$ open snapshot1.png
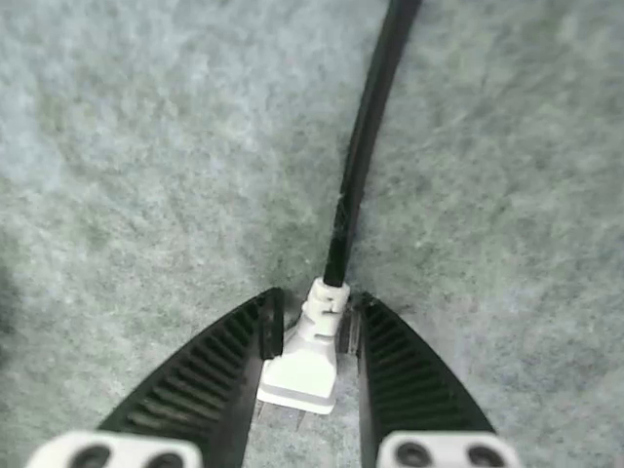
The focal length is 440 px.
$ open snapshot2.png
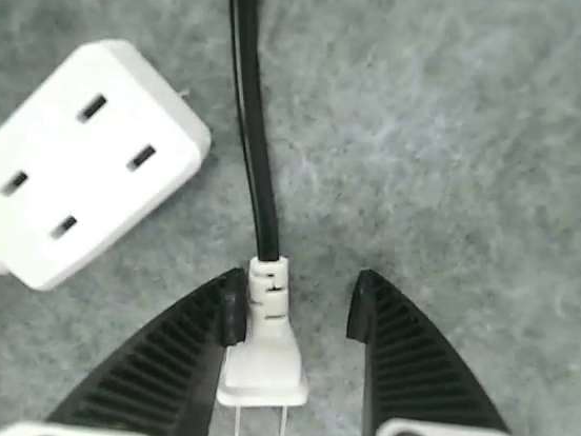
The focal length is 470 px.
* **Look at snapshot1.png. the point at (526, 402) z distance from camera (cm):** 14
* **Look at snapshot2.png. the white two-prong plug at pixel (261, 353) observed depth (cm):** 12
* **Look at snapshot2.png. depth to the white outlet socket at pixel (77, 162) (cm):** 9
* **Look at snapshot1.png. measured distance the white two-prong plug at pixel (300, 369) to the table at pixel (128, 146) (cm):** 7
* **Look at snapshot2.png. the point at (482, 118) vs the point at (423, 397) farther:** point at (482, 118)
